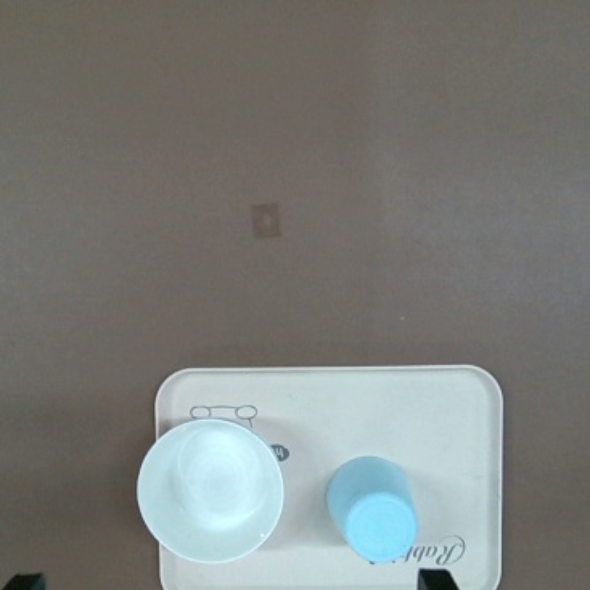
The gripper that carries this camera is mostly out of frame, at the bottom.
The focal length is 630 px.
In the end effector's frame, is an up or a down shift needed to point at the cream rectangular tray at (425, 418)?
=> down
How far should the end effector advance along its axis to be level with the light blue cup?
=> 30.4 cm
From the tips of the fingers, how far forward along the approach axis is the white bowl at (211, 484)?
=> 37.5 cm
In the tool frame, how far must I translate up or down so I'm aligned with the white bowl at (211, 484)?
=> down 9.2 cm
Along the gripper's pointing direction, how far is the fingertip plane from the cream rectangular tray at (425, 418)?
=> 38.9 cm
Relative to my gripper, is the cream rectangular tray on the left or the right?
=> right
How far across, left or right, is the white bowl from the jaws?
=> left 4.6 cm
